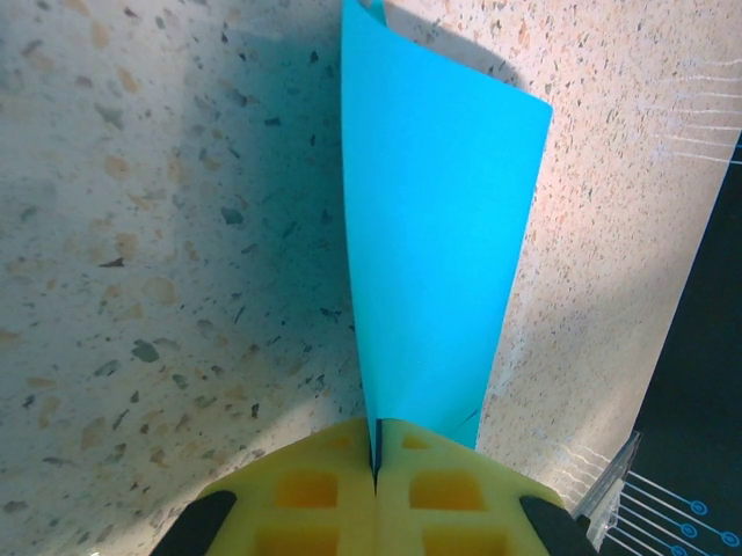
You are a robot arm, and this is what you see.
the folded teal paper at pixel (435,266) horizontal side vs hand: right
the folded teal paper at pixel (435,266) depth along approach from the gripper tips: 1.4 inches
